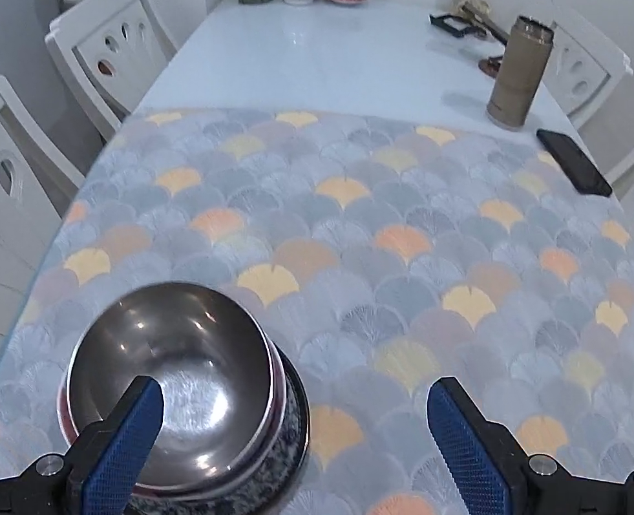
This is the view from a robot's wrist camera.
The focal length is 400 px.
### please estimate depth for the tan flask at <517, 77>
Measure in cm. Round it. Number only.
51

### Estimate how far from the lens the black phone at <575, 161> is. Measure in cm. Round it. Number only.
51

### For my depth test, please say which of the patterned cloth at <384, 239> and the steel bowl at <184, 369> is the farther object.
patterned cloth

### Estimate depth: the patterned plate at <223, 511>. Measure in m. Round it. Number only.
0.23

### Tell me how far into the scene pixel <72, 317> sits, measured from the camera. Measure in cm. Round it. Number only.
33

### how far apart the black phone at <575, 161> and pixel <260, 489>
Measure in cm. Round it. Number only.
61

